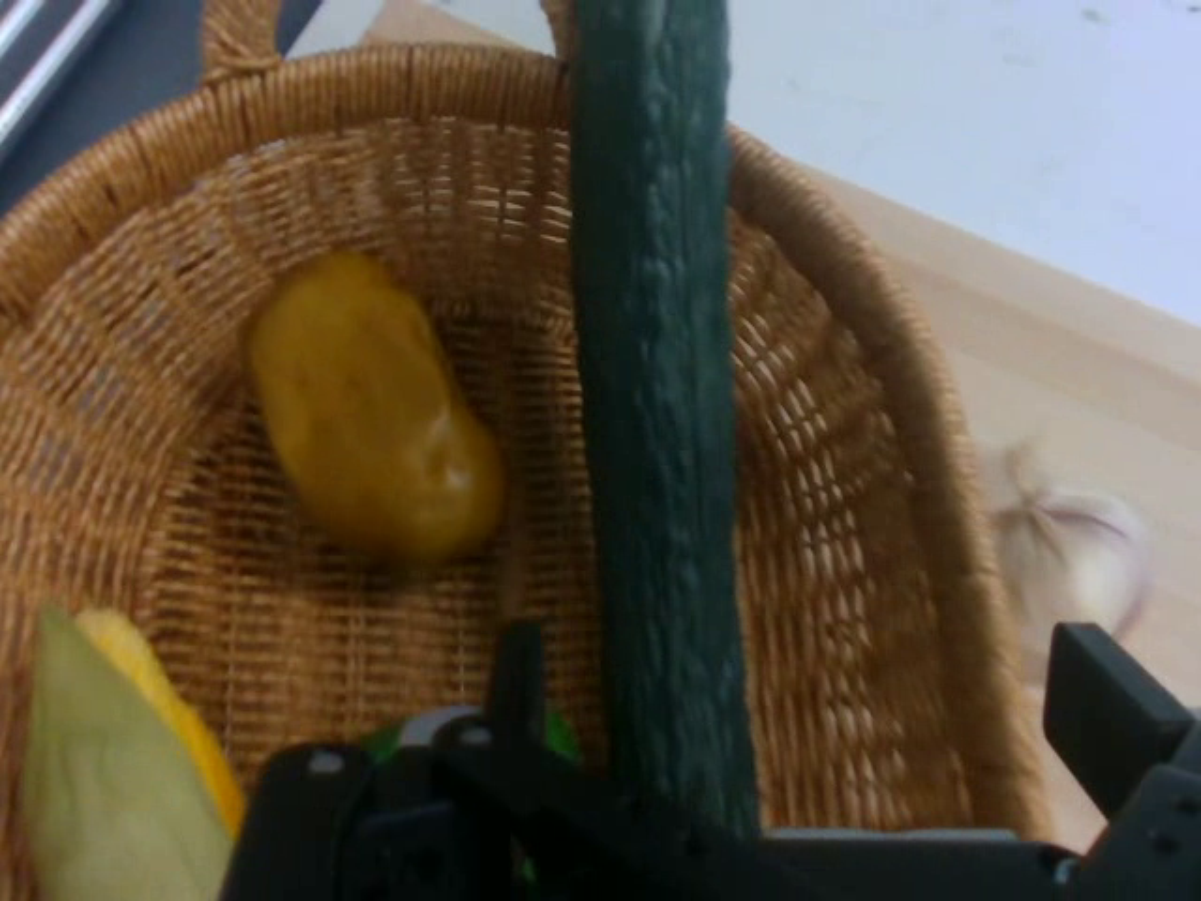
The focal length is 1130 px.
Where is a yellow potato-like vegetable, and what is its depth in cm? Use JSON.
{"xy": [376, 430], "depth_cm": 28.2}
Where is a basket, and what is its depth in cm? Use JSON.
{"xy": [884, 470], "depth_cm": 29.1}
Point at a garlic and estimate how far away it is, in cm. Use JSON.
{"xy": [1079, 545], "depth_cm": 30.4}
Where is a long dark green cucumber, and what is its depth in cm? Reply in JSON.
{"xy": [655, 376], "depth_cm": 25.7}
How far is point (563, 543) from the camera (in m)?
0.325
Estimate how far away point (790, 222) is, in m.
0.304
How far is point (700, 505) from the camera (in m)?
0.255
